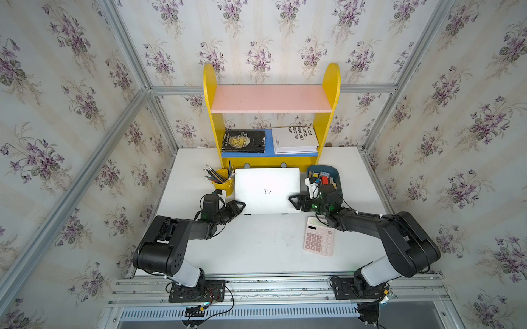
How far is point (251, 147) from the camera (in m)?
1.011
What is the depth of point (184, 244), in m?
0.485
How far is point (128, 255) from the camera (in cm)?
83.6
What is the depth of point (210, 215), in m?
0.742
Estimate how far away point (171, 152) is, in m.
1.236
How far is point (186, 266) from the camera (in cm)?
56.3
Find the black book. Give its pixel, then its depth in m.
(253, 141), 1.036 m
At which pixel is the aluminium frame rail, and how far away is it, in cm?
(136, 296), 73.7 cm
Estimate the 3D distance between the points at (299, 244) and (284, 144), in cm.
46.5
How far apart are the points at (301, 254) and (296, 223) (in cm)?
13.5
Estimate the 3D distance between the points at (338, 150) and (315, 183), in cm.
51.1
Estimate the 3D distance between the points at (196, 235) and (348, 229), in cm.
47.7
